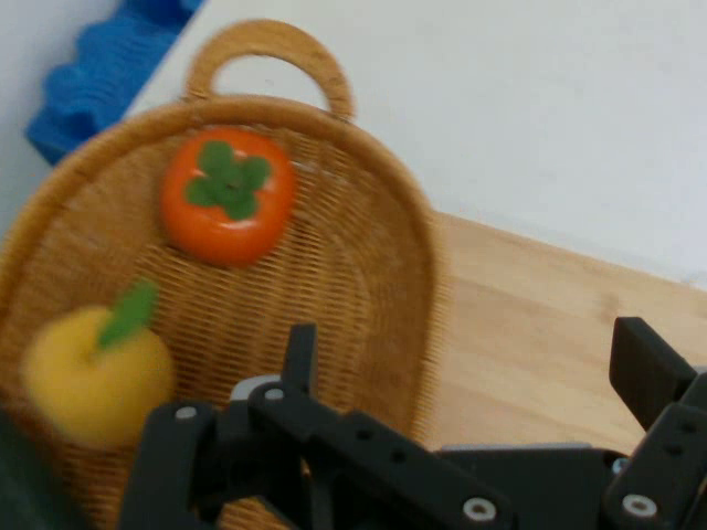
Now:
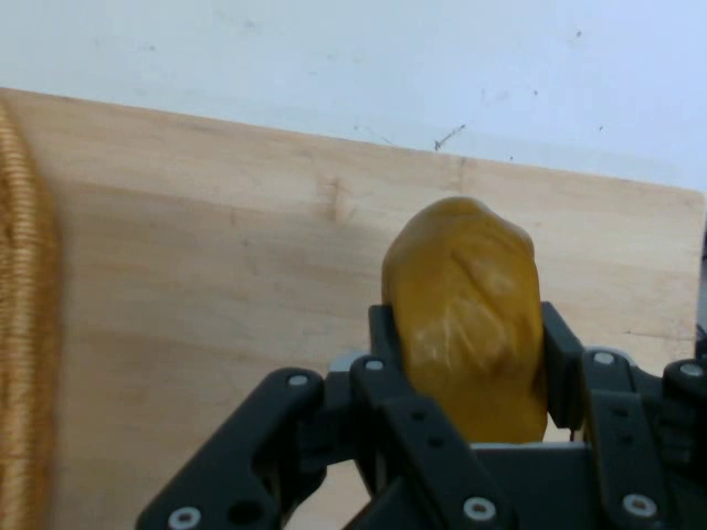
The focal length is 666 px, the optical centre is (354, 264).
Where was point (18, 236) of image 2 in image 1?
[439, 295]
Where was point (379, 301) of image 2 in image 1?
hidden
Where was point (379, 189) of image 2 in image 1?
[645, 307]
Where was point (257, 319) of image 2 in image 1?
[545, 389]
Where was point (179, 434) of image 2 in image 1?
hidden
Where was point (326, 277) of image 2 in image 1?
[600, 366]
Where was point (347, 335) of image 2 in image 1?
[615, 414]
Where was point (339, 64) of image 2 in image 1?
[611, 210]
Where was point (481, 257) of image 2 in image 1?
out of view
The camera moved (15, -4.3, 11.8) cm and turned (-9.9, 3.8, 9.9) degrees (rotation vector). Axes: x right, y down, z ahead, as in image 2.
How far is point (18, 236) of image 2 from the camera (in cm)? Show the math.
Match in image 1: (439, 295)
Lens distortion: small
Without the rotation = (439, 295) rotated by (9.9, -3.8, -9.9) degrees = (389, 169)
Shift in x = 389 - 18 = 371 px
Pixels from centre = 389 - 354 = 35 px
Depth = (focal length * move right - pixels from centre * move ahead) / shift = (666 * 15 - 35 * 11.8) / 371 = (9990 - 413) / 371 = 9577 / 371 = 25.8 cm
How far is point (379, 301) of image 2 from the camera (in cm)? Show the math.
Match in image 1: hidden, so can't triangulate
Estimated depth ≈ 33.8 cm
